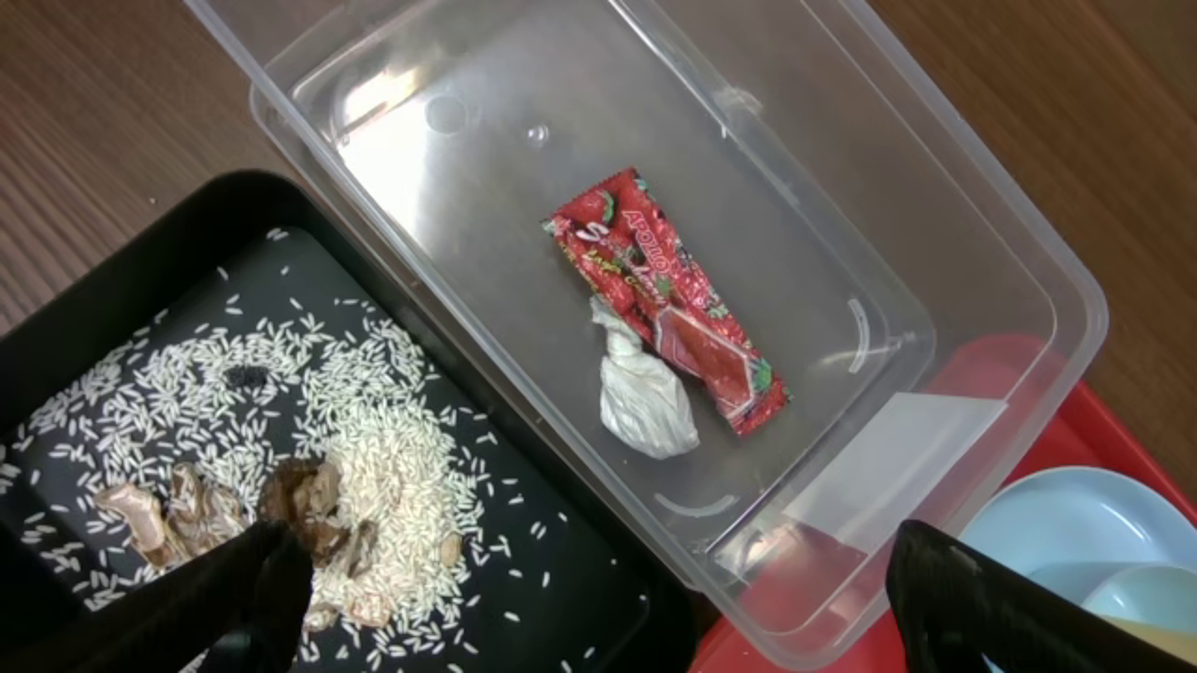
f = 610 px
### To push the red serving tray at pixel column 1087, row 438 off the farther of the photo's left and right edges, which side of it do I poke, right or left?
right

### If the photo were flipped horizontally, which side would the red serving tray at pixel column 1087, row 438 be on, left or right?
left

